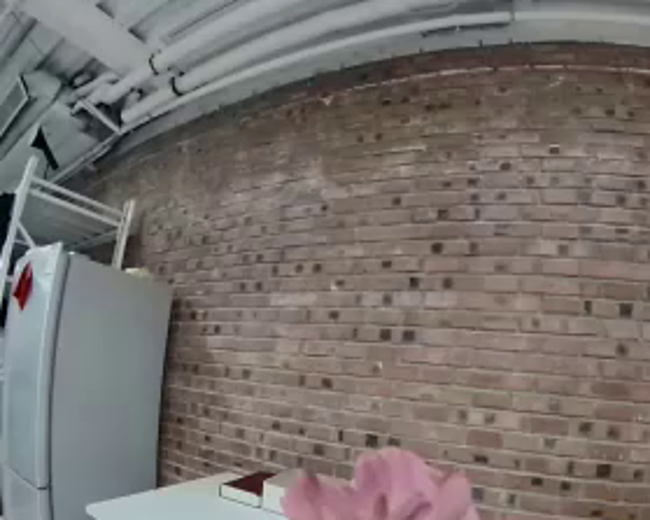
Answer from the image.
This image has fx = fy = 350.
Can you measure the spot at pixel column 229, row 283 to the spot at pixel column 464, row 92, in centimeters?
Approx. 123.2 centimeters.

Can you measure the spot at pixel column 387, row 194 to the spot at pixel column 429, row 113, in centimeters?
Approx. 39.1 centimeters.

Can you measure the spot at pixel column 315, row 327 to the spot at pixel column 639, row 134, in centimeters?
Approx. 135.9 centimeters.

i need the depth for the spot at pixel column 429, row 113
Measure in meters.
Approx. 1.389 meters.

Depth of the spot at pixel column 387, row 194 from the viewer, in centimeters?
Approx. 132.9 centimeters.

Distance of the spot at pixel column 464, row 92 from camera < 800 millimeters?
No.

